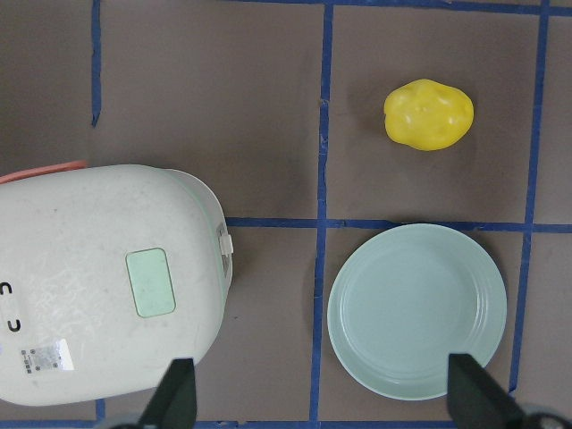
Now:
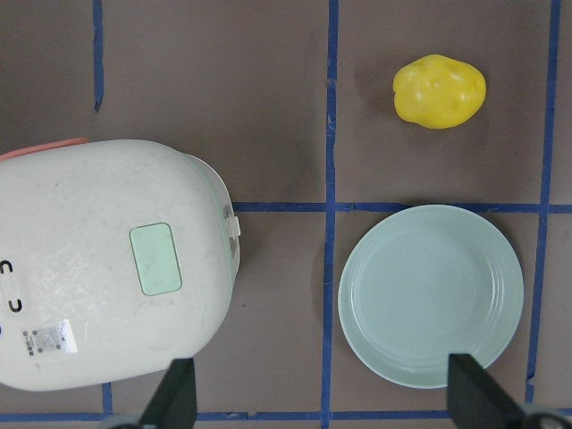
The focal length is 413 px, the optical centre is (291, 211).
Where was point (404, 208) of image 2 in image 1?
[393, 226]
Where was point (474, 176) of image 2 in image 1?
[461, 195]
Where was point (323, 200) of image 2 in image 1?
[315, 217]
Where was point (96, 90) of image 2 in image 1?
[93, 106]
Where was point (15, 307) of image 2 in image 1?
[14, 327]
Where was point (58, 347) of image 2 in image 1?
[55, 365]
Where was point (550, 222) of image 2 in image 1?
[533, 240]
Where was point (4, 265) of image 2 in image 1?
[4, 287]
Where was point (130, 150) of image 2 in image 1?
[127, 177]
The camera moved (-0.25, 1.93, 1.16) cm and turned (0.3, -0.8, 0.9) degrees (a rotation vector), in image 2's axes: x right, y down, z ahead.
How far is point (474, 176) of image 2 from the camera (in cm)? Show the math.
Same point in image 1: (461, 195)
Lens distortion: small
Corrected for the turn = (461, 195) rotated by (-0.3, 0.8, -0.9) degrees = (467, 194)
Parallax in y = 194 - 176 = 18 px
Pixels from centre = 194 - 211 = -17 px
Depth = (focal length * move down - pixels from centre * move ahead) / parallax = (413 * 1.93 - (-17) * 1.16) / 18 = (797.09 - (-19.72)) / 18 = 816.81 / 18 = 45.4 cm
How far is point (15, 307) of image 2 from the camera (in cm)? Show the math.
Same point in image 1: (14, 327)
Lens distortion: small
Corrected for the turn = (14, 327) rotated by (-0.3, 0.8, -0.9) degrees = (24, 333)
Parallax in y = 333 - 307 = 26 px
Pixels from centre = 333 - 211 = 122 px
Depth = (focal length * move down - pixels from centre * move ahead) / parallax = (413 * 1.93 - 122 * 1.16) / 26 = (797.09 - 141.52) / 26 = 655.57 / 26 = 25.2 cm
